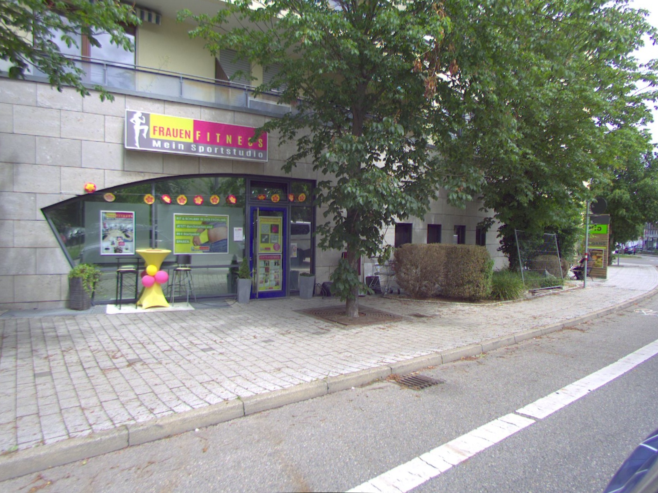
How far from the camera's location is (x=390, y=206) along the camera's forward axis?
6814mm

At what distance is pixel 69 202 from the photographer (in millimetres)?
8062

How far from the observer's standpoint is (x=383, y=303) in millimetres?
9644

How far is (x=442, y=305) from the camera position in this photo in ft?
31.7

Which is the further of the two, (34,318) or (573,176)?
(573,176)

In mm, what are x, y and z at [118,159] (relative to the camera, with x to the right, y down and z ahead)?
(-4277, -1700, 8232)

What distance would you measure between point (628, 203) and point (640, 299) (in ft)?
73.1

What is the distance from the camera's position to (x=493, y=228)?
52.6 feet

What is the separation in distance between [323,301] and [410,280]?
8.03ft

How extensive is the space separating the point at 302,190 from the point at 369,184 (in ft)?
21.9

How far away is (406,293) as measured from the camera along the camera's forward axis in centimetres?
1100

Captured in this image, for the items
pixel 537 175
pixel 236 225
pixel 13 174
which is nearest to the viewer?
pixel 13 174

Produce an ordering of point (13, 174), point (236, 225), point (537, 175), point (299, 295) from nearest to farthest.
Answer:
point (13, 174) < point (236, 225) < point (299, 295) < point (537, 175)

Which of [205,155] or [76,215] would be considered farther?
[205,155]

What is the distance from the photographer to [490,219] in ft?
51.9

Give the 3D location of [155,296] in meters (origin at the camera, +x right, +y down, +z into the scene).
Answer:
(-3.53, 0.98, 8.27)

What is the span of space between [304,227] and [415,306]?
11.0 feet

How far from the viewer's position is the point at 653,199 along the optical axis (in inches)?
1134

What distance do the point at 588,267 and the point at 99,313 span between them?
19322 millimetres

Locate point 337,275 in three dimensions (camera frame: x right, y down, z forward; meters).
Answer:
(0.15, 0.54, 7.74)

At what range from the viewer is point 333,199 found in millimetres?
7225

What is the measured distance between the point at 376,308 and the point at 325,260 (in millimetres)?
2211

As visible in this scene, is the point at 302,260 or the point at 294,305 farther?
the point at 302,260
